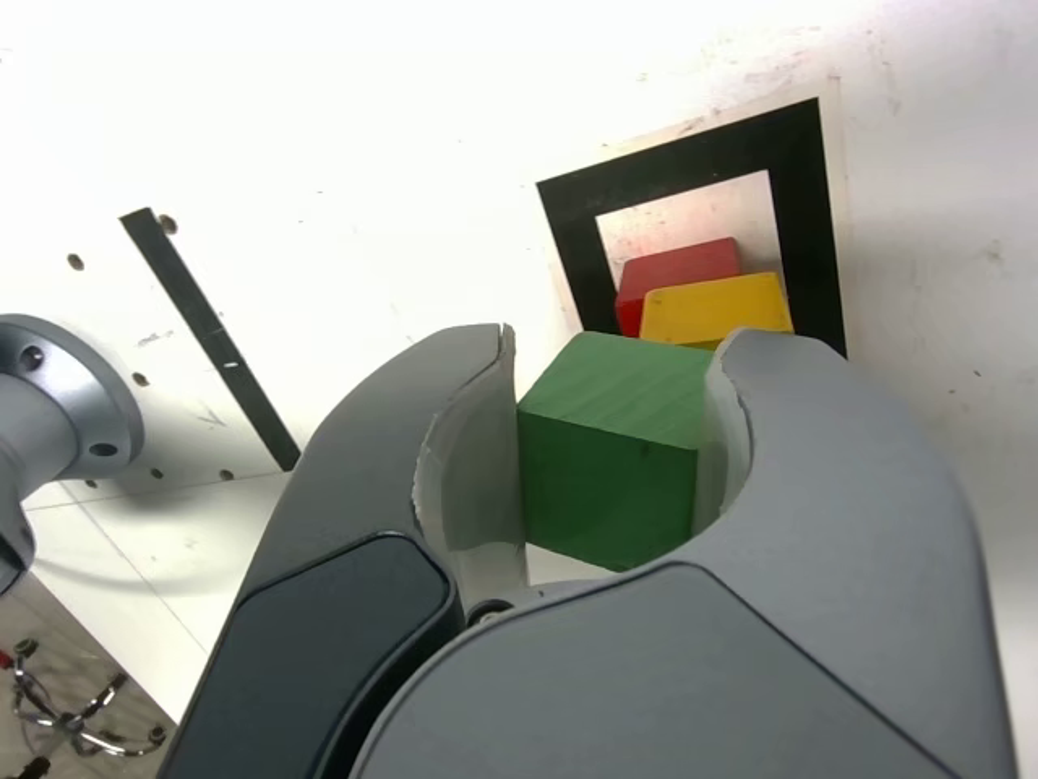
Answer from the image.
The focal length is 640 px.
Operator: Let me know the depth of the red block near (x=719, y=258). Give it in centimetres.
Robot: ~21.9 centimeters.
